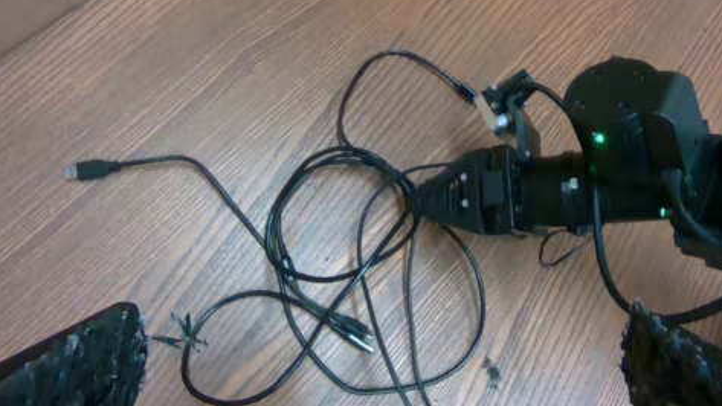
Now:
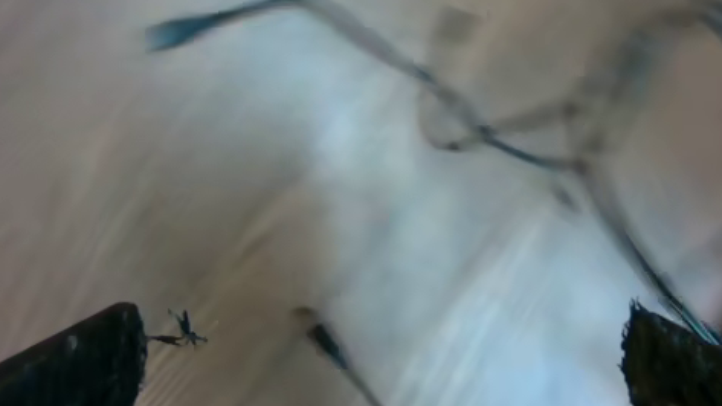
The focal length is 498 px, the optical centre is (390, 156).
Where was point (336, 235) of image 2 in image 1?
[302, 396]
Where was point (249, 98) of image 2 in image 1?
[245, 273]
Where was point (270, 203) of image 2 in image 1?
[250, 362]
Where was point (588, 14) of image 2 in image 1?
hidden
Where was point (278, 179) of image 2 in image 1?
[259, 341]
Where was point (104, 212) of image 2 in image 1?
hidden
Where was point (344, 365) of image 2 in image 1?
out of view
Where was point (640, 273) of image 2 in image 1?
out of view
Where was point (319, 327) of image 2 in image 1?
out of view
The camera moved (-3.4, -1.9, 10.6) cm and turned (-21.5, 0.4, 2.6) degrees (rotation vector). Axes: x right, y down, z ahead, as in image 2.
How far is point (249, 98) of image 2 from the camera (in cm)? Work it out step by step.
Same point in image 1: (245, 273)
Lens distortion: small
Corrected for the turn = (245, 273) rotated by (21.5, -0.4, -2.6) degrees = (245, 90)
Parallax in y = 90 - 98 = -8 px, too small to triangulate
Depth ≈ 35.7 cm
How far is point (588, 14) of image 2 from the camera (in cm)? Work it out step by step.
Same point in image 1: hidden, so can't triangulate
Depth ≈ 40.8 cm
